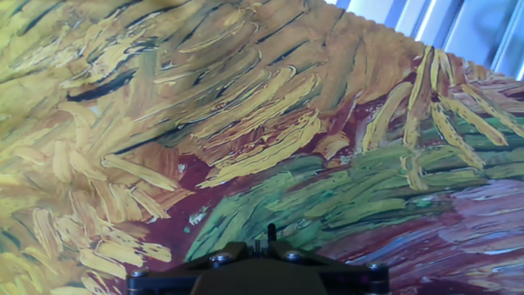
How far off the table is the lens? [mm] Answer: 283 millimeters.
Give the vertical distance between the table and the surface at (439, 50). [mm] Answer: 0 millimeters.
